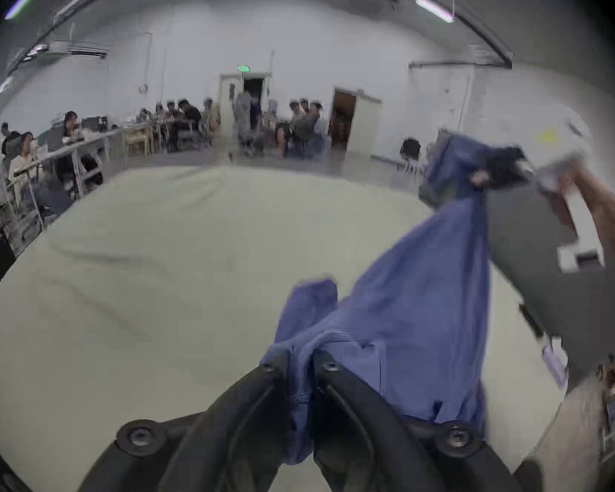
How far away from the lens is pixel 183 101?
133.85 inches

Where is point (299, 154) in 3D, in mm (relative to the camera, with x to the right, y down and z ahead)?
(-146, -1955, 4249)

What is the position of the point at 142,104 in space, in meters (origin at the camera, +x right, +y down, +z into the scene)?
(-5.324, -4.872, 4.485)

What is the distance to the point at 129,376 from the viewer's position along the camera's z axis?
0.197 meters

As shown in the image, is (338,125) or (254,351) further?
(338,125)

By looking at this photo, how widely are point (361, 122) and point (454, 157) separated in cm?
645.1

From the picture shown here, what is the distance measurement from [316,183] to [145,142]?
15.471ft

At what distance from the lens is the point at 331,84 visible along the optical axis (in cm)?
537.4

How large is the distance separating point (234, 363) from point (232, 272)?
0.209m

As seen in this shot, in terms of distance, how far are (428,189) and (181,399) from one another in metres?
1.536

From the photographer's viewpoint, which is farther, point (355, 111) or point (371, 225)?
point (355, 111)

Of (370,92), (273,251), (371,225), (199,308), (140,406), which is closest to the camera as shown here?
(140,406)

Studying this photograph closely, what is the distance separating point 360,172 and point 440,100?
5605 millimetres

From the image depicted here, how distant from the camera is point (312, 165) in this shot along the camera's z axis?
391.6cm

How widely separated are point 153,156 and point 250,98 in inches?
93.79

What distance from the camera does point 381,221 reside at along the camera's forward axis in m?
0.820

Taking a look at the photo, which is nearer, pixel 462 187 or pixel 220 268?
pixel 220 268

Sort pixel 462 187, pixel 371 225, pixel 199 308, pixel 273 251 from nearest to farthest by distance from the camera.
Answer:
1. pixel 199 308
2. pixel 273 251
3. pixel 371 225
4. pixel 462 187

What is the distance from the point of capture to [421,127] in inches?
250.09

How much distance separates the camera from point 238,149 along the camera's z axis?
393.3cm

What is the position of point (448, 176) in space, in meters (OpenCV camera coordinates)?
(0.826, -0.419, 1.028)

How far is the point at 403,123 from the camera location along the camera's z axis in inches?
246.63

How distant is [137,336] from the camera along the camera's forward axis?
0.839 ft
